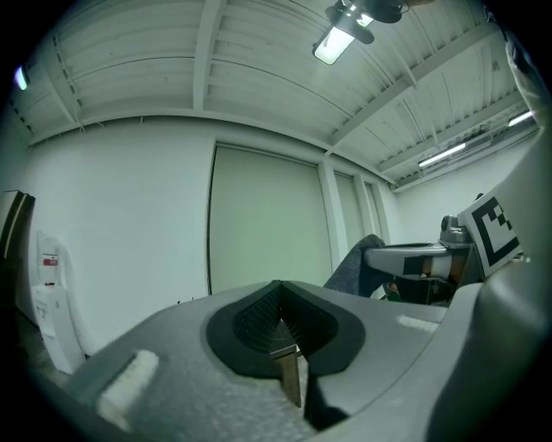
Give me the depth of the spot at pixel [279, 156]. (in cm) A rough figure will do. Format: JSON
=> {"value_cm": 166}
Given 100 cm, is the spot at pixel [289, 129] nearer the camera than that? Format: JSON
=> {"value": false}
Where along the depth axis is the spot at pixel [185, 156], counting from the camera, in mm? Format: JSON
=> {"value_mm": 1012}
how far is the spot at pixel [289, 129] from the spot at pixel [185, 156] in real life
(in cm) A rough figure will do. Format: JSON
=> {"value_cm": 120}
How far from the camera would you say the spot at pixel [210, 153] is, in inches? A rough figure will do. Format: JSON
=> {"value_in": 44}
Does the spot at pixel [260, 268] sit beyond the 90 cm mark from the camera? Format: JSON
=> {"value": true}
